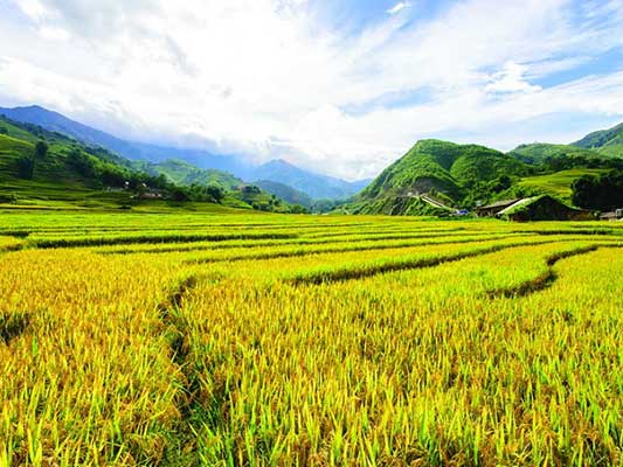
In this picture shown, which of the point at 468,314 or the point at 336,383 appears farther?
the point at 468,314

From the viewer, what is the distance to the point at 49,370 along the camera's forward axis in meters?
2.24

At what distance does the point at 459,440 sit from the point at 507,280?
589 centimetres

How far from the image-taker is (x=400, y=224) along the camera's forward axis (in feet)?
116

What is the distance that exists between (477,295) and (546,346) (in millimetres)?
2367

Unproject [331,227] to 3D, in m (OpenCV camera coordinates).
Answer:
(1.86, -0.58, 30.31)

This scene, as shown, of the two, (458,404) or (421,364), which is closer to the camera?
(458,404)

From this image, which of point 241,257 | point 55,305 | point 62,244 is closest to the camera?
point 55,305

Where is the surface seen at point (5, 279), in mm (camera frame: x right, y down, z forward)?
(-5369, 814, 5420)

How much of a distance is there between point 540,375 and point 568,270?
8.35 metres

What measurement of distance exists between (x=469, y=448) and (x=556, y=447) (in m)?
0.47

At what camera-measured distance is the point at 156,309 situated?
4.09 metres

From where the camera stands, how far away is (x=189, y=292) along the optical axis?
5238 mm

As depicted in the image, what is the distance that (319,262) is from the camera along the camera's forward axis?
9.24m

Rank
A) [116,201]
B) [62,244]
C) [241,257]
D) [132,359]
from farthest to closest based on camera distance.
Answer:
[116,201]
[62,244]
[241,257]
[132,359]

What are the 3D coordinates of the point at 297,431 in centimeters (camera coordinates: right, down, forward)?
(-8, 114, 183)

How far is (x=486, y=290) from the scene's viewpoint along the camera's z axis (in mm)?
5720

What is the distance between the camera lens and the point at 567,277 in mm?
7745

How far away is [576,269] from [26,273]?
43.8ft

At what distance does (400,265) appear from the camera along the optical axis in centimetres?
939

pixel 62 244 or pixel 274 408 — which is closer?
pixel 274 408

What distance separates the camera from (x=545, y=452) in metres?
1.67

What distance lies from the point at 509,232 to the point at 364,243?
1476cm
